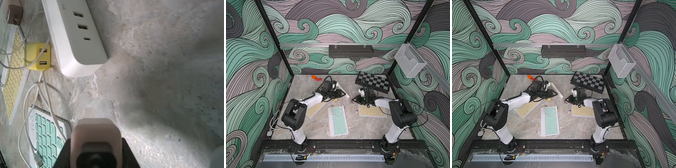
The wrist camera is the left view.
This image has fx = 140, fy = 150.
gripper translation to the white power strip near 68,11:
1.0 inches left / 2.7 inches up / 3.1 inches forward.
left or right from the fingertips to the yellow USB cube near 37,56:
Left.
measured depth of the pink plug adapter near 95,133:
2.9 inches.
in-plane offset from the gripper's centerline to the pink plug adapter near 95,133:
0.0 inches right / 1.0 inches up.
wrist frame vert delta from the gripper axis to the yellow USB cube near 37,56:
0.1 inches up.
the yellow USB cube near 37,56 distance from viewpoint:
8.4 inches.
